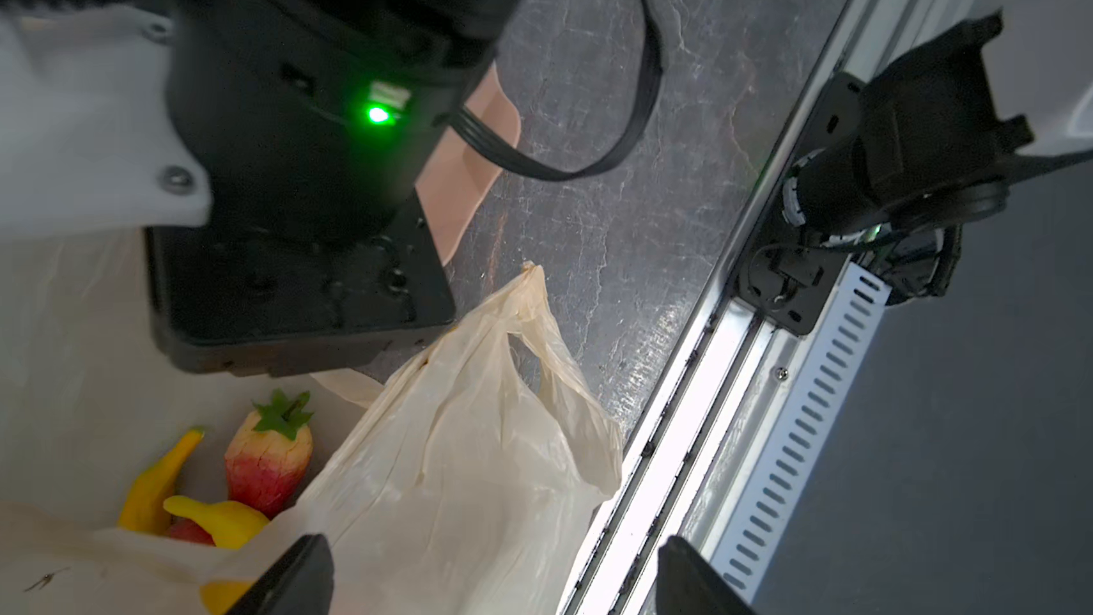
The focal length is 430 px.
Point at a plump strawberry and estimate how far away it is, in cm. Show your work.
Location: (267, 458)
Edges: (237, 432), (307, 463)
Size in the image = sqrt((307 - 237)^2 + (463 - 432)^2) = 77 px
Actual size ≈ 4.8 cm
Depth = focal length * actual size / size in the image = 430 * 4.8 / 77 = 26.8 cm
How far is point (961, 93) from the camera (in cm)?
20.6
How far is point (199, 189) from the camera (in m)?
0.088
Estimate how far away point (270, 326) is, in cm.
8.9
